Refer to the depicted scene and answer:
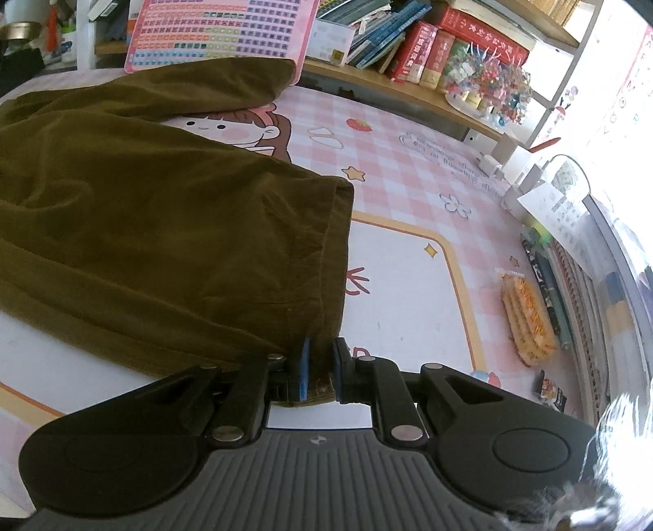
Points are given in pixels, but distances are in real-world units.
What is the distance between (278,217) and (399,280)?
0.334ft

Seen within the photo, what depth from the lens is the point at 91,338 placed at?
123 millimetres

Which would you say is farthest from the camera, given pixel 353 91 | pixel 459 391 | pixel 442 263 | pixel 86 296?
pixel 353 91

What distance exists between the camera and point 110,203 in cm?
17.2

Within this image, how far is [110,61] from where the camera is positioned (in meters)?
0.407

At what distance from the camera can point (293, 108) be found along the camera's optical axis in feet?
1.209

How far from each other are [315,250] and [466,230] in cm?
20.2

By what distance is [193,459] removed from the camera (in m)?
0.046

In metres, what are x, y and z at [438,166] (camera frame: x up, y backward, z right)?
(0.142, -0.371, 0.165)

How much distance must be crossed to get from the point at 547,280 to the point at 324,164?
0.931 feet

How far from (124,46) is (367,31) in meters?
0.463

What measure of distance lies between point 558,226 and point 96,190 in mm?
427

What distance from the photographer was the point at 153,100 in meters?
0.263

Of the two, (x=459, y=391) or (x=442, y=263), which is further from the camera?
(x=442, y=263)

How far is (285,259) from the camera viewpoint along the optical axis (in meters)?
0.176

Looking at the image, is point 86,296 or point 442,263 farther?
point 442,263

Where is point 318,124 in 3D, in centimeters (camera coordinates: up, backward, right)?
(18.6, -35.4, 0.3)

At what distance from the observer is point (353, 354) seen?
0.175m

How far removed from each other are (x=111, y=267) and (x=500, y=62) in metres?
0.669

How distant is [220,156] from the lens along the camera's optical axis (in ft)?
0.651

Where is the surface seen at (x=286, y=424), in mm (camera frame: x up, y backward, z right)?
(-78, -141, -15)

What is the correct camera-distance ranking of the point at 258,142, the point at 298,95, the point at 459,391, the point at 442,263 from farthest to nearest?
the point at 298,95 > the point at 258,142 > the point at 442,263 > the point at 459,391

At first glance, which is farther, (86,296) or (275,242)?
(275,242)
